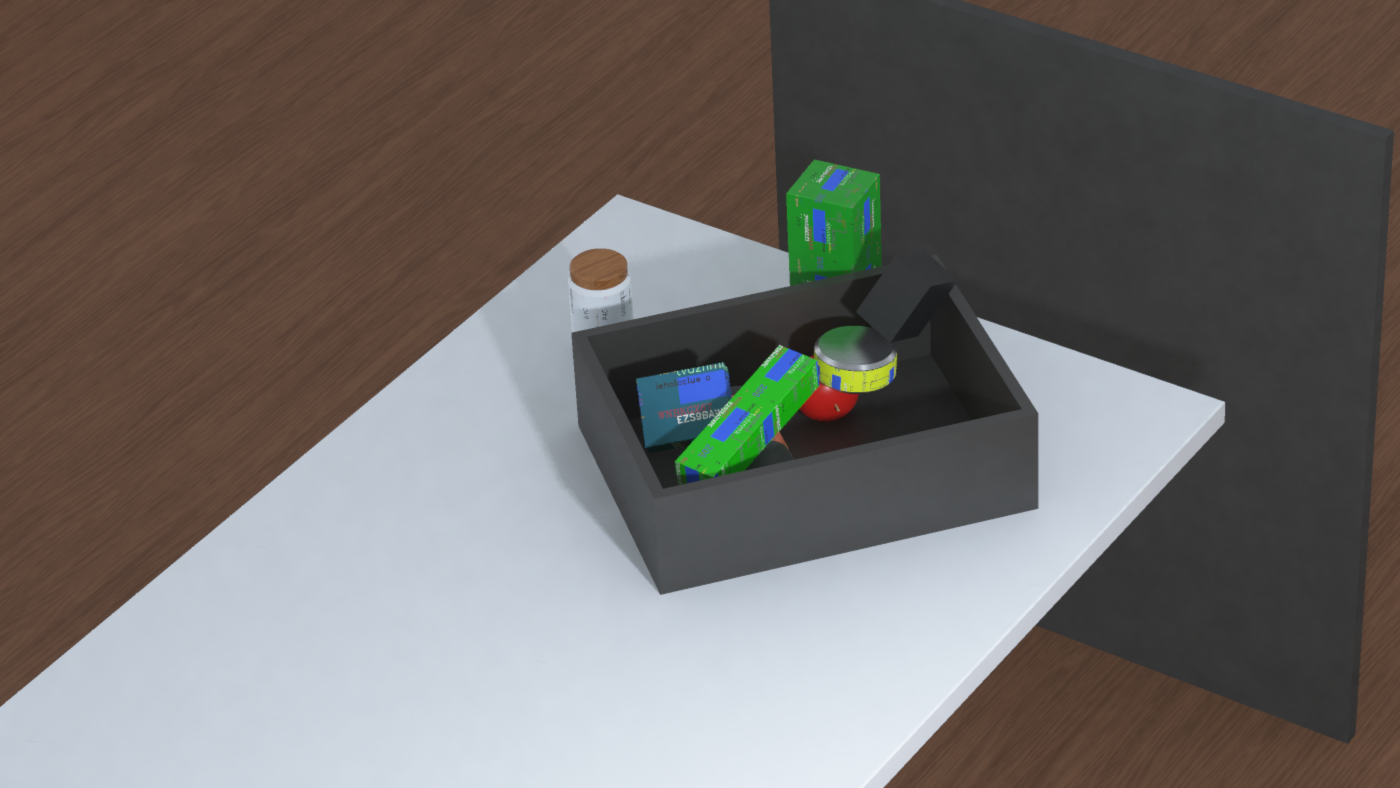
Of the box seen at (750, 417) and pixel (189, 410), is the latter farther from the camera? True or false?
True.
Of pixel (876, 539) and pixel (1108, 737), is the latter farther from the camera? True or false?
True.
How far from the camera would you say the can seen at (855, 360) is?
4.24 meters.
Estimate how far from the lens the jar seen at (599, 289) is.
4.38 meters.
how far the jar seen at (599, 289) from the box seen at (750, 417)
0.30 meters.
Please report the distance between the lens and pixel (951, 316).
4.32 meters.
Tell me the distance from the camera to pixel (940, 278).
4.27 meters.
Need depth of pixel (758, 432) from the camera.
4.16 meters.
